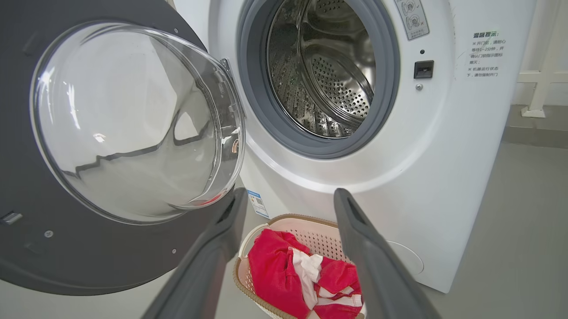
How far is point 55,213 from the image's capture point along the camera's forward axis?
0.684 feet

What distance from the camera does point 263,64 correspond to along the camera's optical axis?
19.32 inches

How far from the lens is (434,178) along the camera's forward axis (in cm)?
32.0

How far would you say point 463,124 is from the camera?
0.261 m

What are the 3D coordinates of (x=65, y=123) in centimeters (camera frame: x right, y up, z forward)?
(-23.0, 5.9, 22.2)

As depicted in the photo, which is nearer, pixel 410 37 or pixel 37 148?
pixel 37 148

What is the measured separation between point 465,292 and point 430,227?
216 millimetres

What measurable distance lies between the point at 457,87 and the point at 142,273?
468mm

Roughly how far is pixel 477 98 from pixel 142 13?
0.453m

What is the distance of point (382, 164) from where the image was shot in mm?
375

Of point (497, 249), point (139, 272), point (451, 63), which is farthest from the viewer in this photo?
point (497, 249)

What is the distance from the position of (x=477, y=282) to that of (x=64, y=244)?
0.704m

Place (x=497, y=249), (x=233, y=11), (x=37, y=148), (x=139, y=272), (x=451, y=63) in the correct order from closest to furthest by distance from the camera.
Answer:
(x=37, y=148) → (x=451, y=63) → (x=139, y=272) → (x=233, y=11) → (x=497, y=249)

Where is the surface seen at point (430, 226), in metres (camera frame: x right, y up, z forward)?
(0.251, -0.082, 0.368)

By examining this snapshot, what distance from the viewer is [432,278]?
43.1 cm

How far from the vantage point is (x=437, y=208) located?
342 mm

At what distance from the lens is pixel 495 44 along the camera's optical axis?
20.7 cm

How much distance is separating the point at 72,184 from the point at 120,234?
0.267 ft

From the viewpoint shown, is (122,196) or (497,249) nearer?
(122,196)

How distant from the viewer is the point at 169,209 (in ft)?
1.083

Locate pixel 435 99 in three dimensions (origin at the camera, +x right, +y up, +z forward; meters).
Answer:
(0.196, 0.102, 0.275)

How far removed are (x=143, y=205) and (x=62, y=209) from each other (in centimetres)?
8.8

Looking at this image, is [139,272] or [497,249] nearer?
[139,272]
